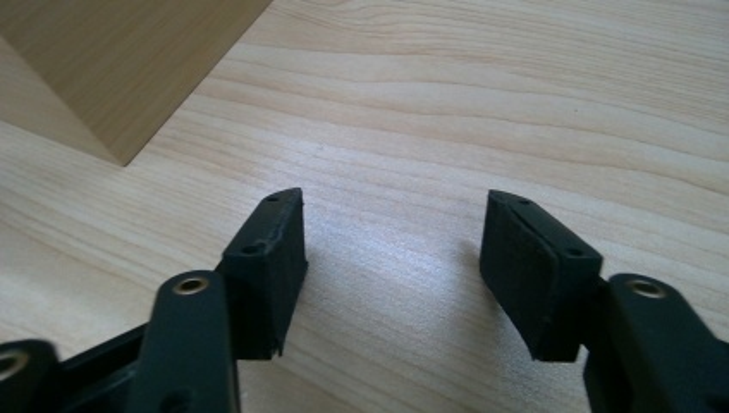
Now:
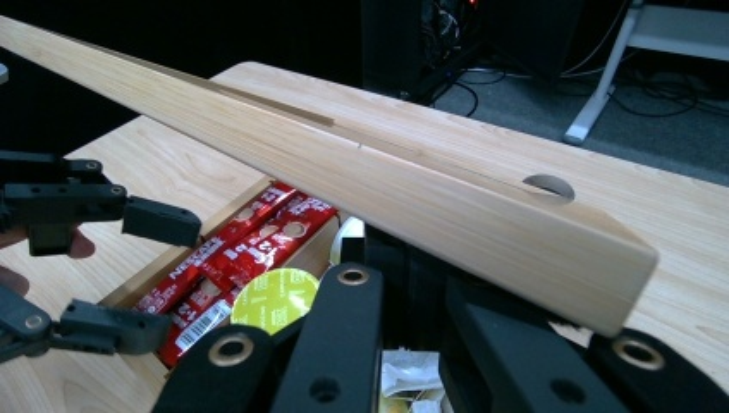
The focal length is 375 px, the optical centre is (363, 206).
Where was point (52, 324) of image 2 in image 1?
moved
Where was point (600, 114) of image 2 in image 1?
out of view
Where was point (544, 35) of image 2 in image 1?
out of view
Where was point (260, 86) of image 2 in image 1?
out of view
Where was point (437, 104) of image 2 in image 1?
out of view
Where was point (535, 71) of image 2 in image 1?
out of view
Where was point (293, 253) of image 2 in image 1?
out of view
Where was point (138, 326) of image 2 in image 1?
moved
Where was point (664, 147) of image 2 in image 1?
out of view
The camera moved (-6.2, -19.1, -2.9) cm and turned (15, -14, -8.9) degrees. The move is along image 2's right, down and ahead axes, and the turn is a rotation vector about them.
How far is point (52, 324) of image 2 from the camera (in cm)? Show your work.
In image 1: it moved, so can't triangulate
Depth by eye: about 14.6 cm
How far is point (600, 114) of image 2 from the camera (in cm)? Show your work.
In image 1: out of view, so can't triangulate
Depth by eye: about 154.5 cm
